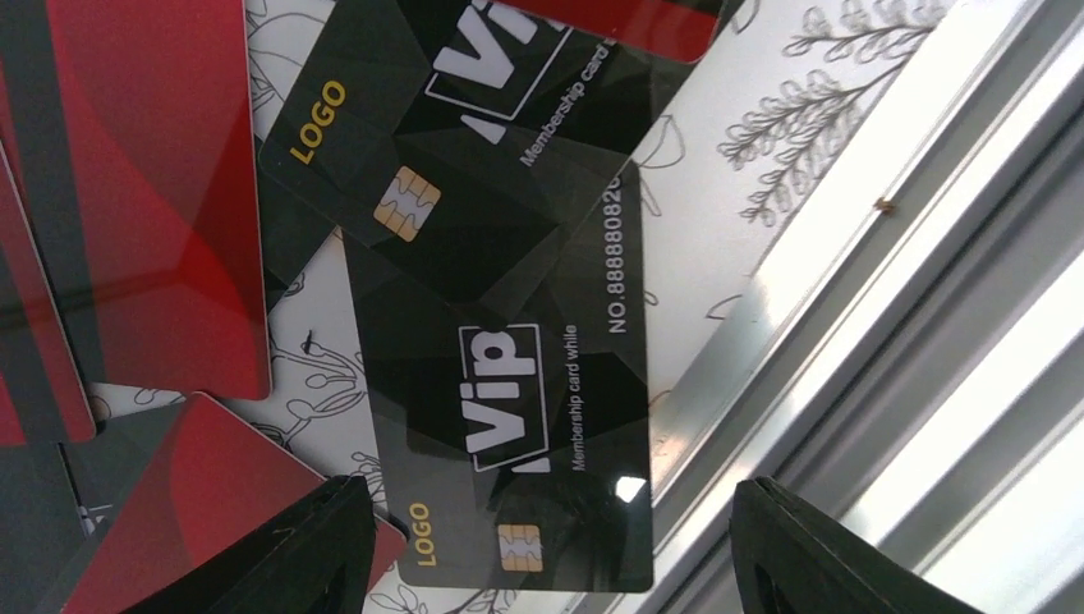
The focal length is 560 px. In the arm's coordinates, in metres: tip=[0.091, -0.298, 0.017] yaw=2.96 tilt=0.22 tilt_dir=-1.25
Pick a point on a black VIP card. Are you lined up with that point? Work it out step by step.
Black VIP card: at (509, 403)
Going straight down, the gripper lands at: (561, 468)
Error right in the picture ~ -0.010 m
Error up in the picture ~ 0.013 m
Picture right, in the arm's axes = (cos(yaw), sin(yaw)) = (cos(2.96), sin(2.96)) = (-0.984, 0.181)
Picture up, in the arm's axes = (-sin(yaw), cos(yaw)) = (-0.181, -0.984)
Move = error right * picture right + error up * picture up = -0.010 * (-0.984, 0.181) + 0.013 * (-0.181, -0.984) = (0.007, -0.015) m
New position = tip + move = (0.091, -0.298) + (0.007, -0.015) = (0.098, -0.313) m
Length of the move = sqrt(0.007**2 + (-0.015)**2) = 0.017 m
Lined up (within 0.02 m)? 0.017 < 0.02, so yes
